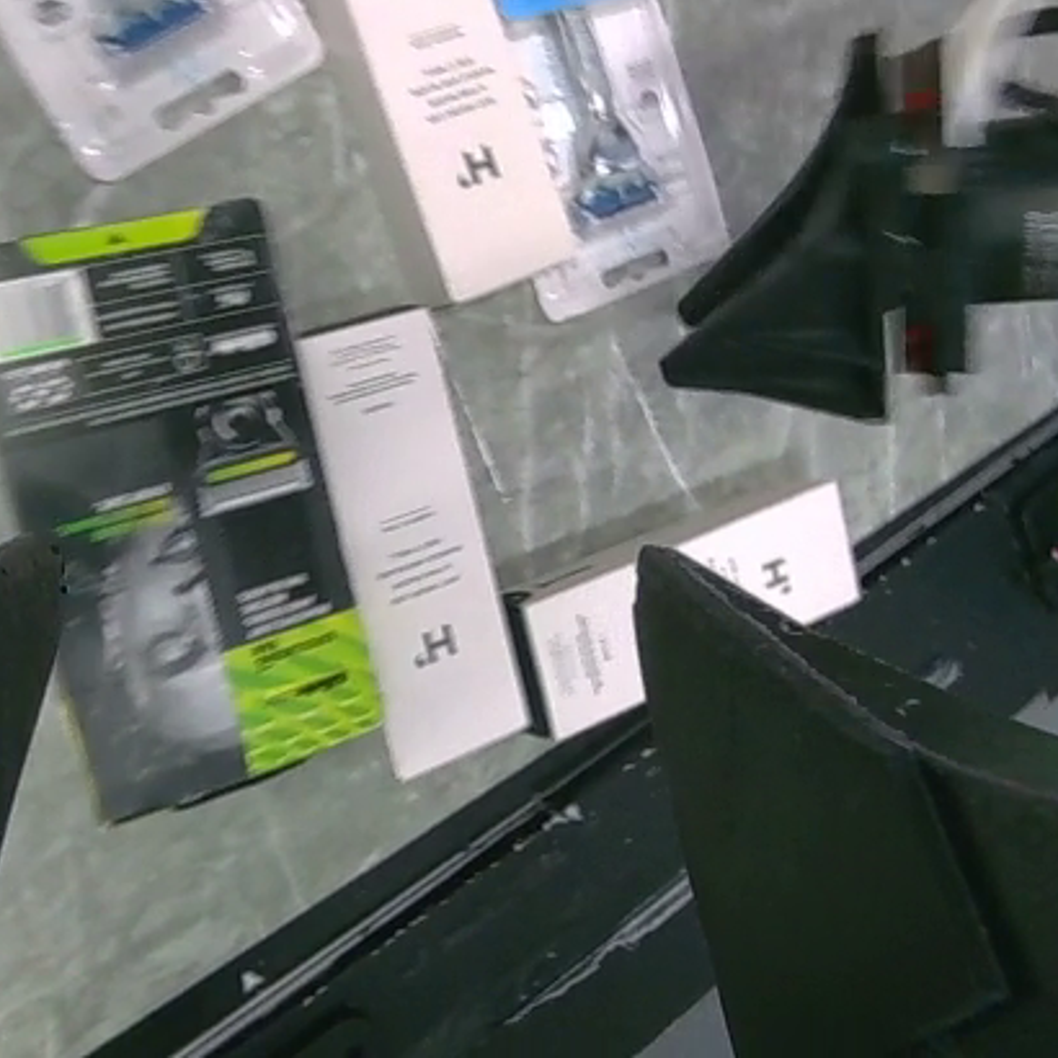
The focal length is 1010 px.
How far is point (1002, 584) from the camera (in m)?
0.527
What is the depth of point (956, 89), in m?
0.288
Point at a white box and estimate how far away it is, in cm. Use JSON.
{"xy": [416, 530], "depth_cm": 36.7}
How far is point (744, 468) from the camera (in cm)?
46.6
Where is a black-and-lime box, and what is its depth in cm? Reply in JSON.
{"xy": [184, 504], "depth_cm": 31.3}
